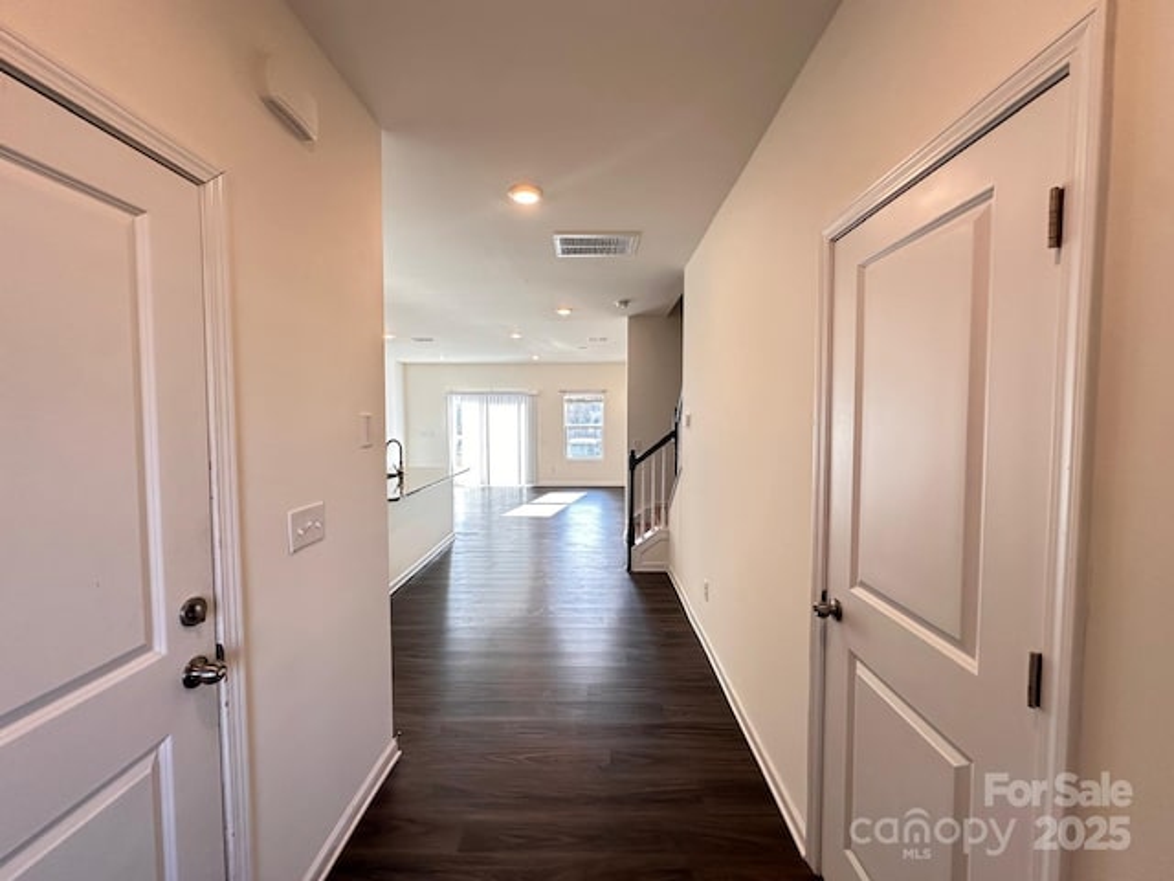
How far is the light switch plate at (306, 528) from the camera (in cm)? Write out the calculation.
Edge pixels: (323, 502), (290, 554)
Real span ≈ 18.1 cm
Apparent span = √((323 - 290)² + (554 - 502)²) = 62 px
Focal length ≈ 510 px
Depth = focal length × real span / apparent span = 510 × 18.1 / 62 = 148.9 cm
